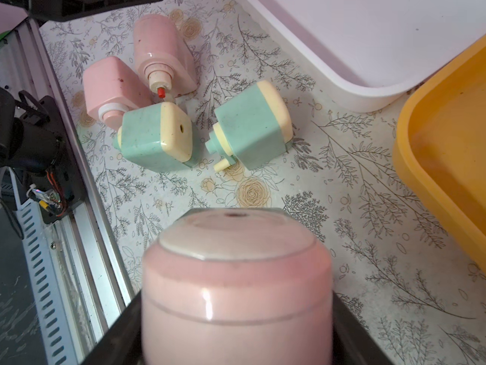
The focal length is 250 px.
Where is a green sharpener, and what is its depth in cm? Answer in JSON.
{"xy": [156, 136], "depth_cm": 26.1}
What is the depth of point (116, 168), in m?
0.360
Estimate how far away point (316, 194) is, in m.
0.279
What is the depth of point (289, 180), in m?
0.291
